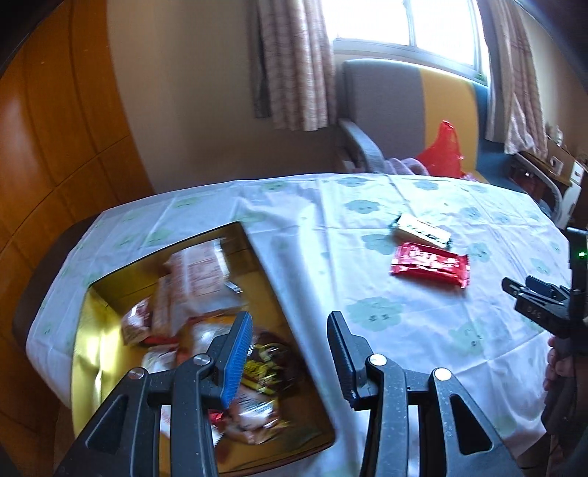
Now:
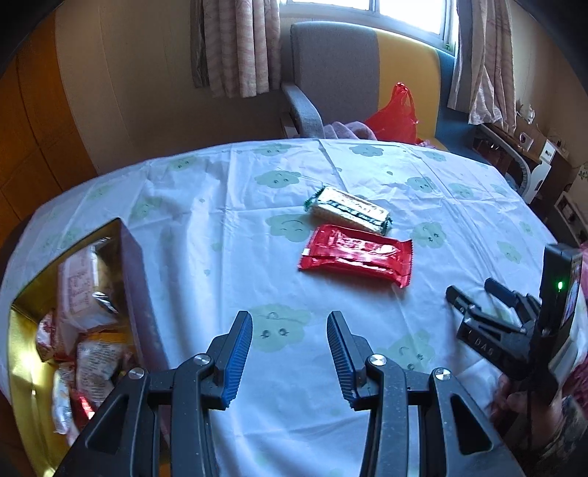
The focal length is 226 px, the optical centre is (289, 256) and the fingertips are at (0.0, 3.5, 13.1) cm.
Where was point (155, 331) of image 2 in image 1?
[287, 312]
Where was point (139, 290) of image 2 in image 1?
[271, 281]
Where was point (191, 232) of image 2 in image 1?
[302, 242]
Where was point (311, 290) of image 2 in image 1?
[401, 288]
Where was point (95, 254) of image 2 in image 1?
[220, 248]
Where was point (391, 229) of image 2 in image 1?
[451, 247]
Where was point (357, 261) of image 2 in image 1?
[432, 268]
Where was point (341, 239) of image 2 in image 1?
[419, 252]
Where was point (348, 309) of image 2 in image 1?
[427, 303]
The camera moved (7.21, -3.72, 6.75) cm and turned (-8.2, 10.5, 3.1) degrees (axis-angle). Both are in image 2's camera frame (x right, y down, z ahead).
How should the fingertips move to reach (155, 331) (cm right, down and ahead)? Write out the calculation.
In image 1: (287, 312)
Lens distortion: too large to triangulate
Depth by eye: about 17.2 cm
Right of the camera: about -12.2 cm
Down from the camera: about 6.8 cm
Offset = (right, down, depth) - fingertips = (-12.2, 6.8, 17.2) - (0.0, 3.5, 13.1) = (-12.2, 3.3, 4.1) cm
Would the fingertips close on that exact spot? no
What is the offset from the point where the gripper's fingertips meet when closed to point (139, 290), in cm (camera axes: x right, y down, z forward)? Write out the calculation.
In image 1: (271, 281)
Lens distortion: too large to triangulate
Depth by eye: about 17.9 cm
Right of the camera: about -14.2 cm
Down from the camera: about 3.3 cm
Offset = (right, down, depth) - fingertips = (-14.2, 3.3, 17.9) - (0.0, 3.5, 13.1) = (-14.2, -0.2, 4.8) cm
Would the fingertips close on that exact spot? no
